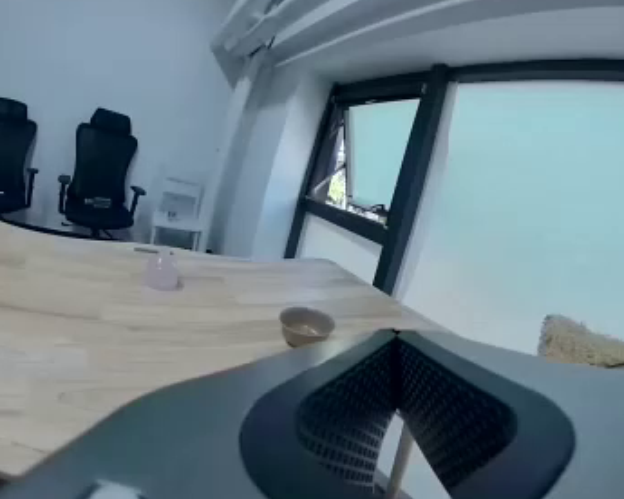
Let me know whether point <295, 58> is farther from the camera than 100 cm.
Yes.
Let me know whether point <424, 185> is farther from the camera than 300 cm.
No.
Let me know whether point <373, 226> is farther from the camera than 74 cm.
Yes.
Let me know whether point <321, 290> is farther from the camera than 67 cm.
Yes.
Let me know whether point <438, 291> is farther from the camera than 70 cm.
Yes.
Let me know whether point <165, 147> is farther from the camera than 440 cm.
No.
How far away from the viewer does point <548, 24> sit in cm?
46.2 cm.
Any idea how far point <165, 147> is from point <373, 226> in cm?
208.0 cm.
